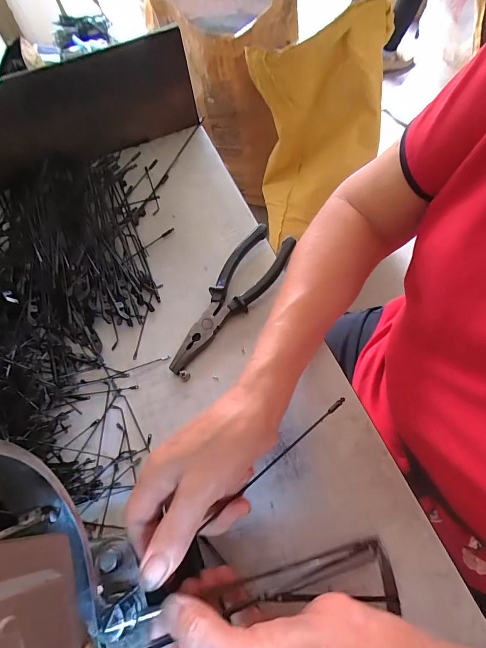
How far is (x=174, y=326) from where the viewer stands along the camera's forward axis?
1.171 feet

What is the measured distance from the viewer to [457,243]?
9.04 inches

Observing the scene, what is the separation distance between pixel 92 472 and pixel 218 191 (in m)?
0.336

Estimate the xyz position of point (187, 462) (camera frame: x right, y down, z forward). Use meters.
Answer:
(-0.034, 0.085, 0.214)

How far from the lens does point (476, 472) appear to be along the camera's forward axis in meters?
0.239

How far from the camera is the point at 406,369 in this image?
29.0 centimetres

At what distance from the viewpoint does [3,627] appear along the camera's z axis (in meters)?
0.096

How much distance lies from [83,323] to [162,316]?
0.083m

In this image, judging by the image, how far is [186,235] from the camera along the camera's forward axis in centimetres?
41.2

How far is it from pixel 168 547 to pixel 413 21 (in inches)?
88.01

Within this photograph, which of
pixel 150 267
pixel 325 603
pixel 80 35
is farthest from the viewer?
pixel 80 35

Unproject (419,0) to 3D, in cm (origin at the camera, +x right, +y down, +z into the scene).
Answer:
(78.8, -144.3, 156.1)

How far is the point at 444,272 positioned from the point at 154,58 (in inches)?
17.24

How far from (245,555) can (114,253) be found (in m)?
0.316

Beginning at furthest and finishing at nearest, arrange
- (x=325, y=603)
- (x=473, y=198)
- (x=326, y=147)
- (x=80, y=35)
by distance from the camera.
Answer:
(x=80, y=35) > (x=326, y=147) > (x=473, y=198) > (x=325, y=603)

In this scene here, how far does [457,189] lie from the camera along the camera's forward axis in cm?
22.9

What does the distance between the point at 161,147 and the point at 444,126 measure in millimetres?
359

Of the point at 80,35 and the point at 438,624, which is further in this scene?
the point at 80,35

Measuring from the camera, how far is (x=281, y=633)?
6.96 inches

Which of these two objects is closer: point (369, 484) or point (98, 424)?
point (369, 484)

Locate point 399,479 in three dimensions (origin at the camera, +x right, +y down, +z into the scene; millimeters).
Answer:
(123, 123, 276)

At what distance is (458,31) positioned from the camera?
4.251 ft

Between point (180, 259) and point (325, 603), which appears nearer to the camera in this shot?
point (325, 603)
